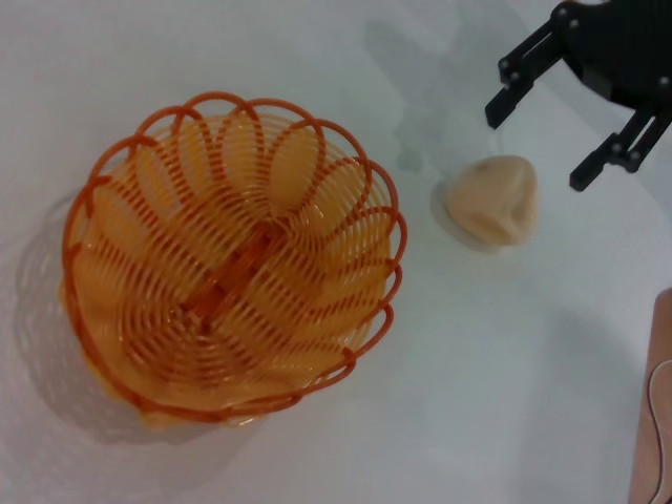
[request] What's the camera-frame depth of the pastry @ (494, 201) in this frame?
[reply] 15.4 in
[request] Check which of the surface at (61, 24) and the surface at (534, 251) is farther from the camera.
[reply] the surface at (534, 251)
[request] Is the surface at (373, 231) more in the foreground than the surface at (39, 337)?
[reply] no
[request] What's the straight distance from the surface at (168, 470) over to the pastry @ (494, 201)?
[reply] 9.6 in
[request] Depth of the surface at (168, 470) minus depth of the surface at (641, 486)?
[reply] -4.6 in
